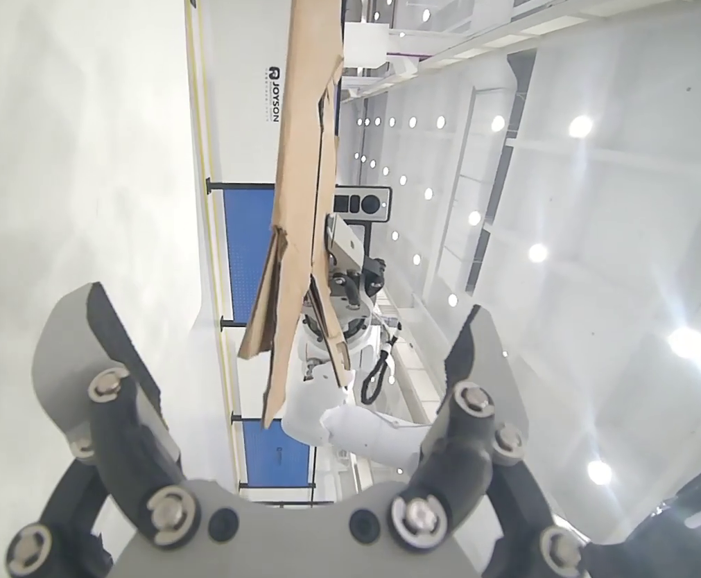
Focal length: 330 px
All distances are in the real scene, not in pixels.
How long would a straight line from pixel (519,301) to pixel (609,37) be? 2.98 m
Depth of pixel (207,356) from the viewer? 3.00 m
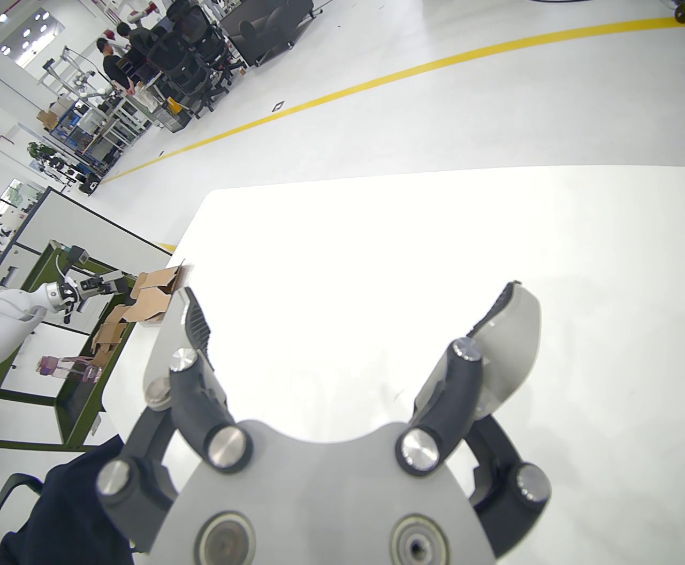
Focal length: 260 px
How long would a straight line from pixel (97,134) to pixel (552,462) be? 6.25 m
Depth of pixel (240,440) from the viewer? 0.06 m
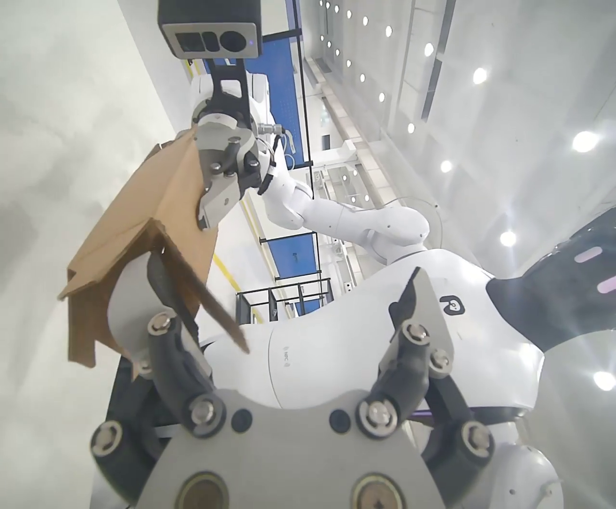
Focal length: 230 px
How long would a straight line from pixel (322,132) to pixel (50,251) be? 6.65 m
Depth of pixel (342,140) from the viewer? 6.08 m
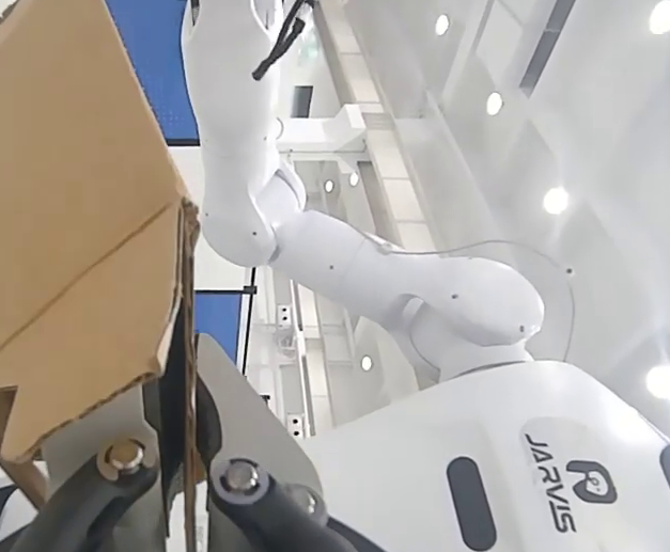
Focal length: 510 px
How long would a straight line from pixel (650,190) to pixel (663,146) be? 0.30 m
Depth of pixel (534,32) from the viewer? 5.10 m
